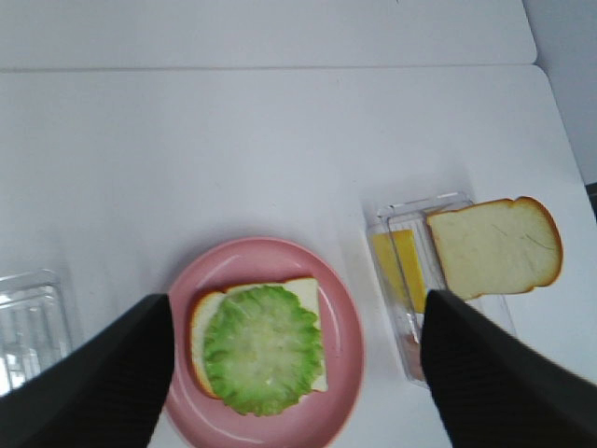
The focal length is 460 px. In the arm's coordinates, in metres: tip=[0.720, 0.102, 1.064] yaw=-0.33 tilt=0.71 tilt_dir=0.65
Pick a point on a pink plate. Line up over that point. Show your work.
Pink plate: pixel (310, 424)
Where the gripper would land: (125, 307)
Error right in the picture ≈ 0.177 m
Error up in the picture ≈ -0.110 m
Picture right, in the arm's axes = (cos(yaw), sin(yaw)) = (cos(-0.33), sin(-0.33)) = (0.946, -0.324)
Picture up, in the arm's axes = (-sin(yaw), cos(yaw)) = (0.324, 0.946)
Move = error right × picture right + error up × picture up = 0.177 × (0.946, -0.324) + (-0.110) × (0.324, 0.946) = (0.132, -0.161) m
New position = tip + move = (0.720, 0.102) + (0.132, -0.161) = (0.852, -0.059) m
Distance to move = √(0.132² + (-0.161)²) = 0.208 m
Lined up before moving (within 0.02 m)? 0.208 ≥ 0.02, so no
